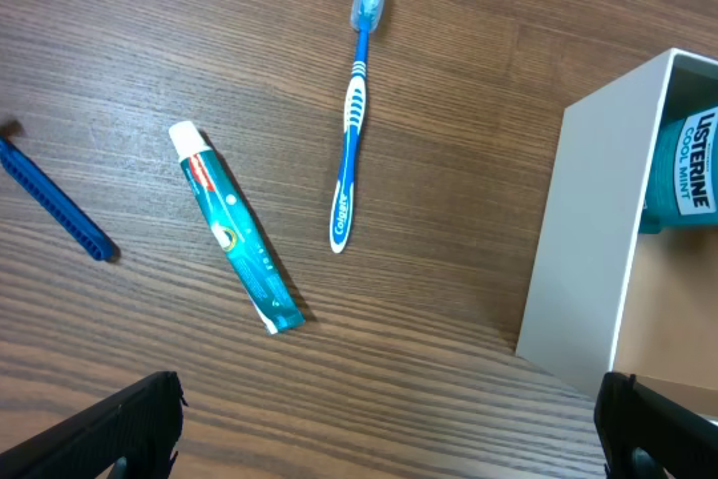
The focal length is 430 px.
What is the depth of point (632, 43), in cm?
32.8
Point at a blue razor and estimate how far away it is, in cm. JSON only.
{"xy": [20, 166], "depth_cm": 25.8}
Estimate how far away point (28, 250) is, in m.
0.26
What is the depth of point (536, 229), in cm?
31.4
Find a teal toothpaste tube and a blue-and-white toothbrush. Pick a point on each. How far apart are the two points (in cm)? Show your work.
Teal toothpaste tube: pixel (226, 213), depth ≈ 26.4 cm
Blue-and-white toothbrush: pixel (339, 237), depth ≈ 28.5 cm
Difference in the image plane ≈ 6.8 cm
Depth difference = 28.5 - 26.4 = 2.1 cm
Distance = sqrt(difference in the image plane^2 + depth difference^2) = sqrt(6.8^2 + 2.1^2) = 7.1 cm
